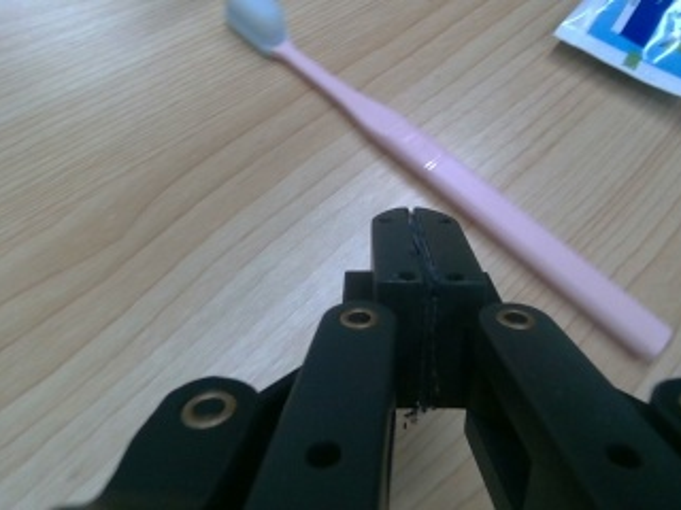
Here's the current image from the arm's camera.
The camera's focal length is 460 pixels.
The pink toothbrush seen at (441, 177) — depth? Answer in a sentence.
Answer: I'd estimate 15.2 centimetres.
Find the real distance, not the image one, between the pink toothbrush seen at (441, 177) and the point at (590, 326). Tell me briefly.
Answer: 6.6 centimetres or so.
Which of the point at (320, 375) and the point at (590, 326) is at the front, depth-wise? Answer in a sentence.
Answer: The point at (320, 375) is nearer the lens.
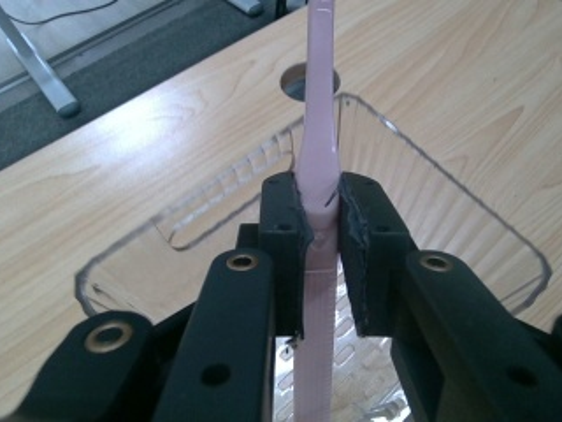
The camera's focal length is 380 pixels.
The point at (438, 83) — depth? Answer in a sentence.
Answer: I'd estimate 30.0 centimetres.
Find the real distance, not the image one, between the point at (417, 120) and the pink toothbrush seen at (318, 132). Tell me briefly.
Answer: 21.3 centimetres or so.
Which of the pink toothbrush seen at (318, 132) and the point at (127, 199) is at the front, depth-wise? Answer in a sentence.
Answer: The pink toothbrush seen at (318, 132) is nearer the lens.
